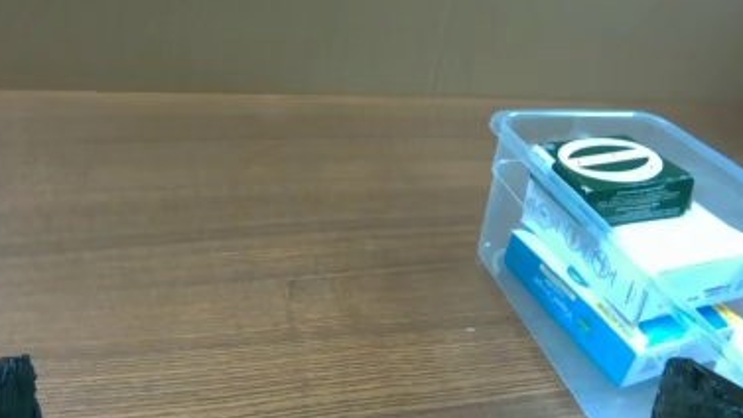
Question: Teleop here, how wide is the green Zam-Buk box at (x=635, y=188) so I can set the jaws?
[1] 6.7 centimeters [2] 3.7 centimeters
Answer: [1] 6.7 centimeters

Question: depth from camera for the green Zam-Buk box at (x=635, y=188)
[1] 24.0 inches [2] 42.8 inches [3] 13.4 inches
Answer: [3] 13.4 inches

